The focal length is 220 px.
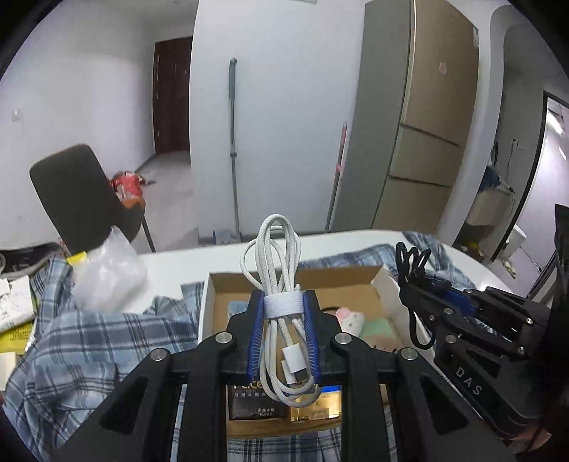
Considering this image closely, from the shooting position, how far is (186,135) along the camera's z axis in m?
3.220

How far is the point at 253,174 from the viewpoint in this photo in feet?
4.116

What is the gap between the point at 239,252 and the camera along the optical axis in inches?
14.08

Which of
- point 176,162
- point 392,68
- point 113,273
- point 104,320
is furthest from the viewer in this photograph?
point 176,162

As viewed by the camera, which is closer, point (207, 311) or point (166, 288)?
point (207, 311)

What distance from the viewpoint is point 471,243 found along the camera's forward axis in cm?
148.4

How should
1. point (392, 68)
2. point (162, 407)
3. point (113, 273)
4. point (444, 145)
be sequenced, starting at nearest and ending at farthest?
point (162, 407), point (113, 273), point (392, 68), point (444, 145)

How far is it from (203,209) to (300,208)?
0.644 metres

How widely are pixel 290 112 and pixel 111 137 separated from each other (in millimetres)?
2228

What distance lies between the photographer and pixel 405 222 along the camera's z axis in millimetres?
1055

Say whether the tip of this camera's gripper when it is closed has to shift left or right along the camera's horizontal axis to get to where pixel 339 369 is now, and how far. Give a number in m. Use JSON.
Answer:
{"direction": "right", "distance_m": 0.020}

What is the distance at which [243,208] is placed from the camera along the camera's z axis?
137.7cm

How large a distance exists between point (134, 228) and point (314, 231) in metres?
1.188

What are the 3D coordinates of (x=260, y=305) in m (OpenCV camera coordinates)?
(-0.012, 0.033, 0.106)

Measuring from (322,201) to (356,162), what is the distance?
375 millimetres

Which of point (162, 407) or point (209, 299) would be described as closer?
point (162, 407)

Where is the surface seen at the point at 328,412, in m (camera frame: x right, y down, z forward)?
(0.041, 0.158, 0.151)

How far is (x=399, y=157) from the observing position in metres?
0.826

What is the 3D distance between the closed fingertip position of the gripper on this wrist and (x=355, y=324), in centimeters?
13.3

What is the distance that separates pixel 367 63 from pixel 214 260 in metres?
1.268

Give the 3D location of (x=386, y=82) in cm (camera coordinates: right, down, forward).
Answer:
(48.6, -74.9, 75.2)

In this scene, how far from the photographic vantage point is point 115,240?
0.881ft

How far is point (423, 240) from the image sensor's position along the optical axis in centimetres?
42.2

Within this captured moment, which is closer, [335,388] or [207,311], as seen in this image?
[335,388]

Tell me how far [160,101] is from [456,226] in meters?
4.362

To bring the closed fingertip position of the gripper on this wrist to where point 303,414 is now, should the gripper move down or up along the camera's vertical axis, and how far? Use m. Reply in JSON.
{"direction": "down", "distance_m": 0.121}

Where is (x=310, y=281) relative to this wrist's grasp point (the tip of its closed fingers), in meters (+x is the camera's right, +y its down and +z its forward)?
(0.035, 0.021, 0.154)
